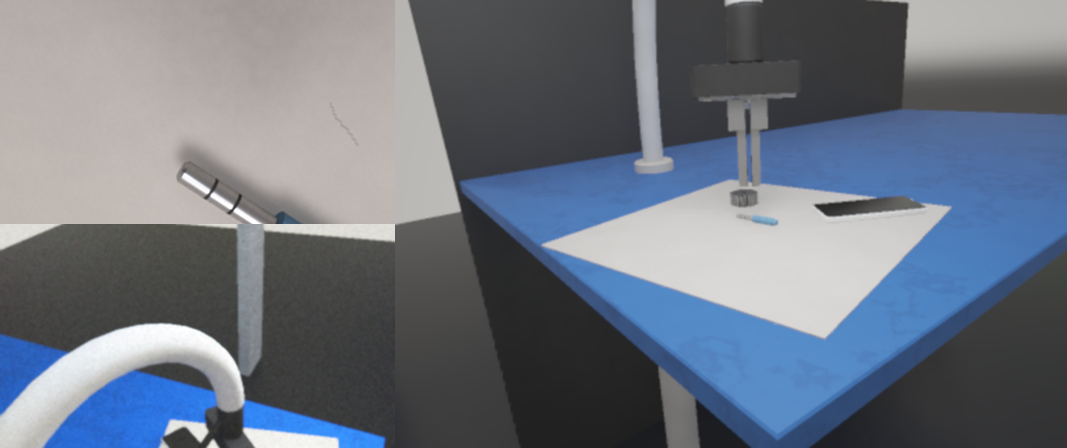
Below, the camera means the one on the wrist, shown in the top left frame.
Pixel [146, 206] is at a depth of 16.7 cm.
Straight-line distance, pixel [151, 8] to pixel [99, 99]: 2.8 cm.
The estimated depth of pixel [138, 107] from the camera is 16.0 cm.
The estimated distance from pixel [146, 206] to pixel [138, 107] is 2.9 cm.
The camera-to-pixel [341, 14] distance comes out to 15.1 cm.
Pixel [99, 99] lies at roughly 16.0 cm from the camera.
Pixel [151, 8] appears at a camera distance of 15.3 cm.
